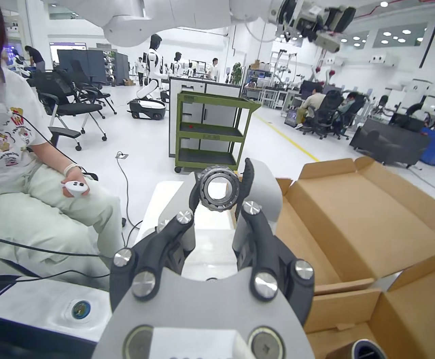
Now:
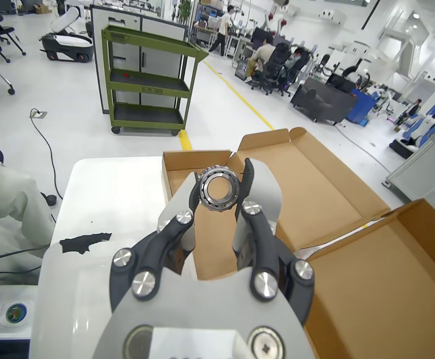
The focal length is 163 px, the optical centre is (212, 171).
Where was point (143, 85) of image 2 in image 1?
[204, 133]
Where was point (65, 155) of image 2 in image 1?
[137, 187]
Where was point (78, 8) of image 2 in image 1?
[157, 80]
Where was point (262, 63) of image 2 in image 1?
[312, 110]
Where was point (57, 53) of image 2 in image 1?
[139, 113]
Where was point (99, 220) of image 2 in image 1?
hidden
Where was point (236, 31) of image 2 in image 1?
[284, 86]
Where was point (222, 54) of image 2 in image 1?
[270, 107]
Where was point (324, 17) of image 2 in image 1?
[375, 62]
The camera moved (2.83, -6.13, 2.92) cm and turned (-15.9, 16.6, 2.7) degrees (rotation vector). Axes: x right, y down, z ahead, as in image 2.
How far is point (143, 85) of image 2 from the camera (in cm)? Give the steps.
Match in image 1: (204, 133)
Lens distortion: small
With the camera's turn undone = (204, 133) rotated by (15.9, -16.6, -2.7) degrees = (147, 78)
Shift in y = 78 - 85 = -7 px, too small to triangulate
Depth by eye ≈ 120.0 cm
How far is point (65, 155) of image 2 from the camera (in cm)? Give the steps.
Match in image 1: (137, 187)
Lens distortion: too large to triangulate
Depth by eye ≈ 112.1 cm
